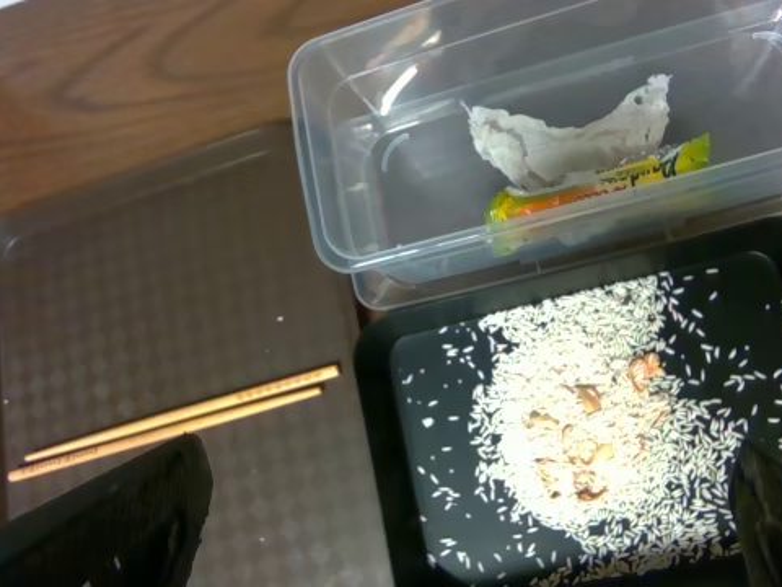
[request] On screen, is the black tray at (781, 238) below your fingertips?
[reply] no
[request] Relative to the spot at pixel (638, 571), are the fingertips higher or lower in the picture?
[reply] higher
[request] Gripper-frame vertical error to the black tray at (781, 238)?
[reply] 2.8 centimeters down
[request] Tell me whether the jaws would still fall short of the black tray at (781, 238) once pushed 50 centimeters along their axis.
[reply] no
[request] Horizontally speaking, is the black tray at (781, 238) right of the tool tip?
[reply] yes
